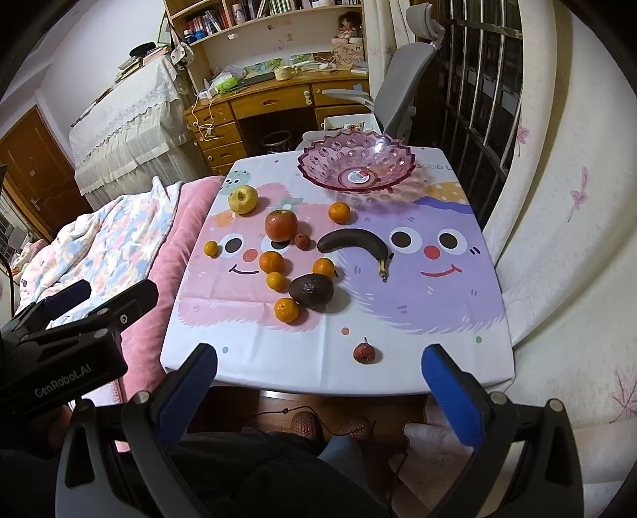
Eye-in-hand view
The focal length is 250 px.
1. Please verify whether the lens is less than 55 cm from the spot at pixel column 250, row 405.
no
2. Is the spot at pixel column 157, row 379 less than 30 cm out from the lens?
no
3. What distance is the spot at pixel column 402, row 450 from the camera at?
about 74.0 cm
4. Camera-to-spot at pixel column 442, row 116 range?
about 77.5 cm
5. Between the spot at pixel column 393, row 450 and the spot at pixel column 418, row 298, how far is it?
about 75.7 cm
6. Pick the nearer of the spot at pixel column 393, row 450 and the spot at pixel column 270, row 276.
the spot at pixel column 270, row 276
7. Are the camera and the spot at pixel column 418, row 298 more than 80 cm apart?
no
8. I'm wondering how far the spot at pixel column 442, row 116 is from the spot at pixel column 270, row 276.
about 97.0 cm
